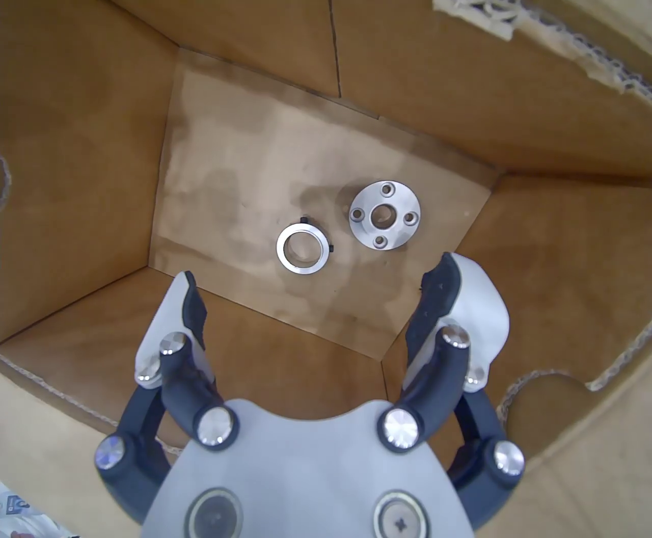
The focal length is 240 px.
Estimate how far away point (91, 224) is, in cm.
18.2
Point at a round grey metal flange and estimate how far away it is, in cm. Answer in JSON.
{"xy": [385, 212], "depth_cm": 20.2}
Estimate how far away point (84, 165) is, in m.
0.157
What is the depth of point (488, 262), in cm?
17.0
